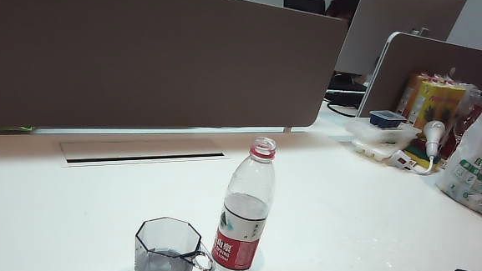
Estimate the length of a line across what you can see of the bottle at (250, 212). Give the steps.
Physical size: about 6.1 cm
Edge pixels: (223, 205), (267, 217)
Size in pixels = sqrt((267 - 223)^2 + (217 - 205)^2) = 46 px
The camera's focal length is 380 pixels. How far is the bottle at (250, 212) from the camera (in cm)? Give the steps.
Distance from the camera = focal length * physical size / size in pixels = 380 * 6.1 / 46 = 50.4 cm
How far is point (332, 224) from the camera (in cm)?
78.8
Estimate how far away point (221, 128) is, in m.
1.132
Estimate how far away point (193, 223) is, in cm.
69.1
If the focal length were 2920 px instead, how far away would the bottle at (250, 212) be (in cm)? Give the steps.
Distance from the camera = focal length * physical size / size in pixels = 2920 * 6.1 / 46 = 387.2 cm
